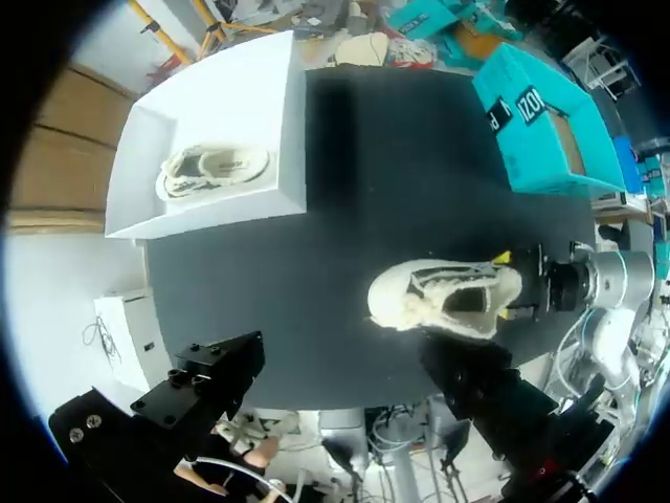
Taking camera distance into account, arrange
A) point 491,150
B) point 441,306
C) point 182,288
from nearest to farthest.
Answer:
point 441,306 → point 491,150 → point 182,288

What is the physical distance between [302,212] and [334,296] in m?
0.142

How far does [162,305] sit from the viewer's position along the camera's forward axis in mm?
368

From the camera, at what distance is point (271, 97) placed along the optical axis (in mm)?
338

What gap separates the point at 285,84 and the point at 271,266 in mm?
274

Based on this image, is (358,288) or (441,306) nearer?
(441,306)

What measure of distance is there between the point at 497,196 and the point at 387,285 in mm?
275

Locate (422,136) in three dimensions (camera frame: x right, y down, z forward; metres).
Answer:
(0.143, -0.215, 0.331)

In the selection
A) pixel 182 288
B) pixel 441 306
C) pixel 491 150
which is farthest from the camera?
pixel 182 288

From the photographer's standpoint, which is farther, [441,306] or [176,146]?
[176,146]

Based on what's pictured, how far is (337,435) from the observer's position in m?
0.811

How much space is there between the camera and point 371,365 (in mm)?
351

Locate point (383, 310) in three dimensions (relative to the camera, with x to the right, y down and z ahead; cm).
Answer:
(5.8, 7.2, 29.6)

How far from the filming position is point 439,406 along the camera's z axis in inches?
33.86

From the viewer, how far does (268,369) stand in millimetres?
361

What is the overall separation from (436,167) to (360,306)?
0.878 feet

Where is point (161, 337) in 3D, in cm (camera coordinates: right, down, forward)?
(-43.2, 19.1, 37.5)

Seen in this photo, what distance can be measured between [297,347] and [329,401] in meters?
0.131

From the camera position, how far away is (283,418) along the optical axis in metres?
1.117

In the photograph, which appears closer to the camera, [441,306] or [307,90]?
[441,306]

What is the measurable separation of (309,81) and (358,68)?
0.345ft

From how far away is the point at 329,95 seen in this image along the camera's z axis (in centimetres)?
33.4

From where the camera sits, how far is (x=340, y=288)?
13.67 inches
